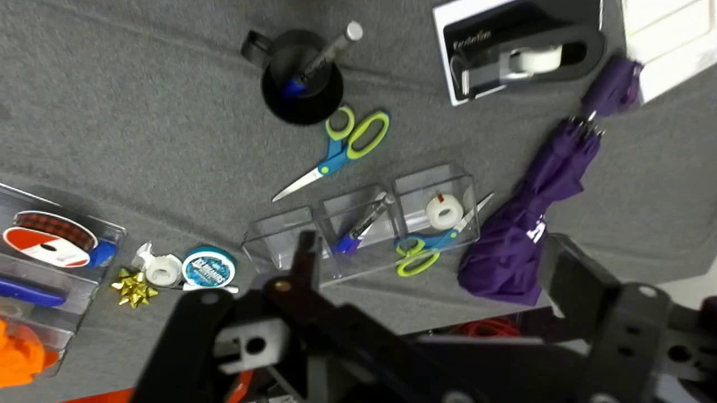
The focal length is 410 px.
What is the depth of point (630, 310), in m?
0.101
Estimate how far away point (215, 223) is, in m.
0.616
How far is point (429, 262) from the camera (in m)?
0.727
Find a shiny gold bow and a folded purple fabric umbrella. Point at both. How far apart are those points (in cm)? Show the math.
Shiny gold bow: pixel (133, 287), depth ≈ 63.4 cm
Folded purple fabric umbrella: pixel (507, 246), depth ≈ 64.9 cm
Gap across the image ≈ 58.4 cm
Depth gap = 64.9 − 63.4 = 1.5 cm
Distance = √(gap across the image² + depth gap²) = √(58.4² + 1.5²) = 58.4 cm
